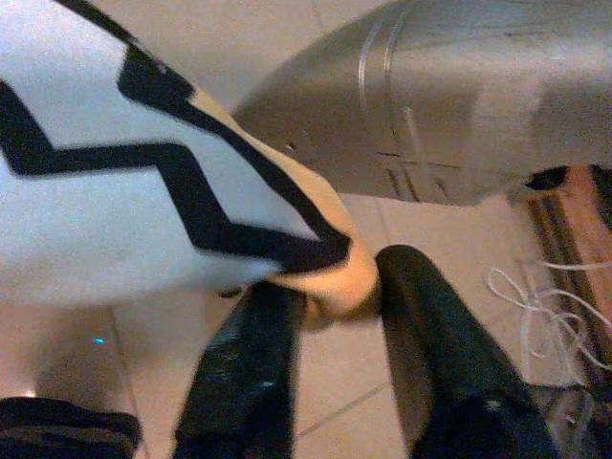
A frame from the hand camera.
Question: Measure pixel column 208, row 383 to pixel column 261, row 217, straight line. In centimetres, please.
Answer: 2.8 cm

Question: Range to pixel column 437, row 384 (centimetres)?
Answer: 6.3 cm

Question: how far away is pixel column 267, row 362 from the camera in this shot
In centimetres, please.
Answer: 6.2 cm

Question: What distance separates pixel column 329, row 62 from the camera (centimetres)?
Answer: 17.7 cm

Question: Pixel column 261, row 217 nearer to the lens than pixel column 469, row 134?
Answer: yes

